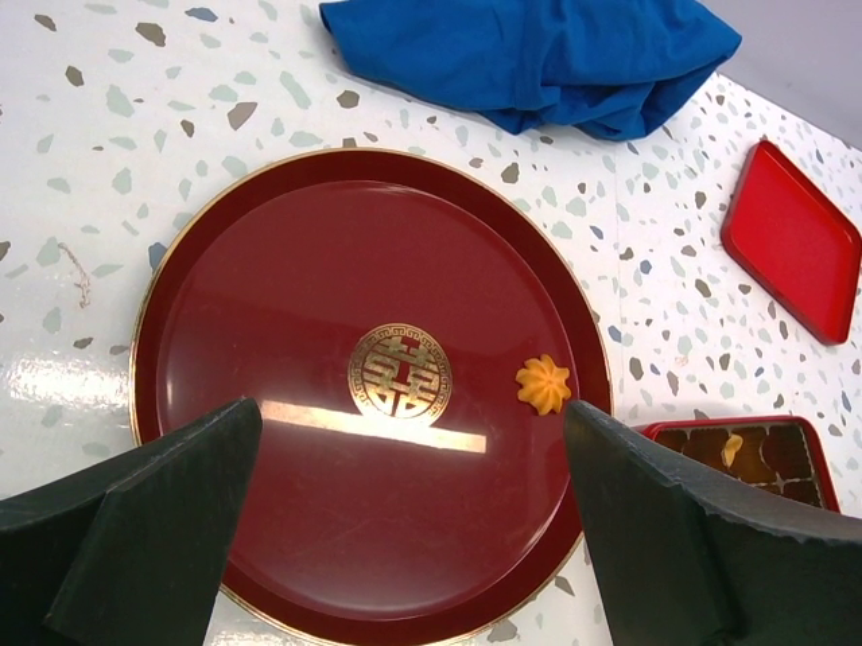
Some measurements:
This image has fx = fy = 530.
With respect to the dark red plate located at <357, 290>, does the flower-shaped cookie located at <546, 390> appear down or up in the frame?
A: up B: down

B: down

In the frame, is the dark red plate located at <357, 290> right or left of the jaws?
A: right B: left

B: left

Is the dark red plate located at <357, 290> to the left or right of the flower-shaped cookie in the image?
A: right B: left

B: left

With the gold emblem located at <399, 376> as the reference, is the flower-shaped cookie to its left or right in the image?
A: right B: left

A: right

